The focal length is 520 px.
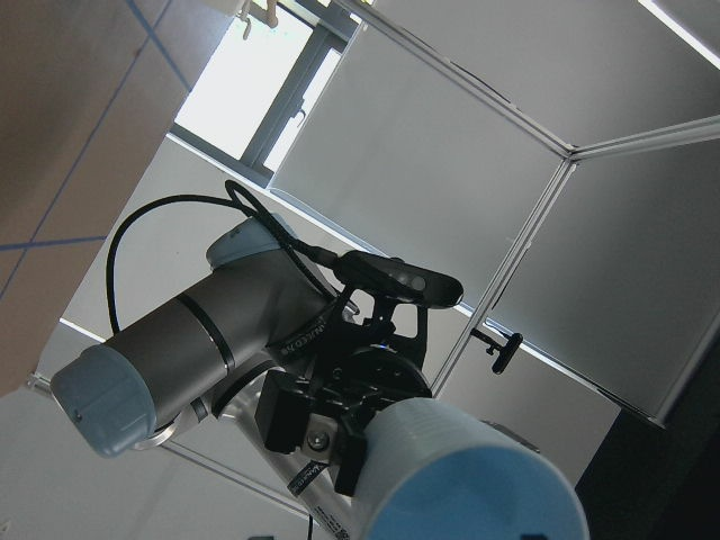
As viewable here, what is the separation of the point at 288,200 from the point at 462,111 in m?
0.951

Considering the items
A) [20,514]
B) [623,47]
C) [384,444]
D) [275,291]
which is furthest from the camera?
[623,47]

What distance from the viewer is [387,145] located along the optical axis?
251.7 cm

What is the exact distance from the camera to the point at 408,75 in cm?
248.8

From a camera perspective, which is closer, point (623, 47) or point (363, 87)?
point (363, 87)

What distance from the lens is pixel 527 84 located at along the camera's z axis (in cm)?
260.9

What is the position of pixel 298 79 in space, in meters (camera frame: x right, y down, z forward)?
(-0.307, -0.962, 2.597)

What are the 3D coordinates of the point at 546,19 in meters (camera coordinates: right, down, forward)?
(0.915, -1.250, 2.573)

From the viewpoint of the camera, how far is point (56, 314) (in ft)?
3.945

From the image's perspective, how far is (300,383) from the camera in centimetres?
29.8

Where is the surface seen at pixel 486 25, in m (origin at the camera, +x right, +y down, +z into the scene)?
(0.612, -1.205, 2.542)

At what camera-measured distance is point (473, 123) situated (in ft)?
8.403

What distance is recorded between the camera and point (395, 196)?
2.555 m

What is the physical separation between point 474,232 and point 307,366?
7.720 feet

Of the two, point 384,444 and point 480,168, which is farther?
point 480,168

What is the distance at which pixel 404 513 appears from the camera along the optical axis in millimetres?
211

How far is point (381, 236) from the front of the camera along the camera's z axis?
101.22 inches

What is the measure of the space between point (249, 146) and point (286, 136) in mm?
191

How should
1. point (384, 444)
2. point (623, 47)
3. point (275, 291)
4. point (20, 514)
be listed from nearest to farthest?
point (384, 444), point (275, 291), point (20, 514), point (623, 47)

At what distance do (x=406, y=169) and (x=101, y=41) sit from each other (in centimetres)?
193.1

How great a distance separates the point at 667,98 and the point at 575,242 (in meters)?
0.888

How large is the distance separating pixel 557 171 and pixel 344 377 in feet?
4.004
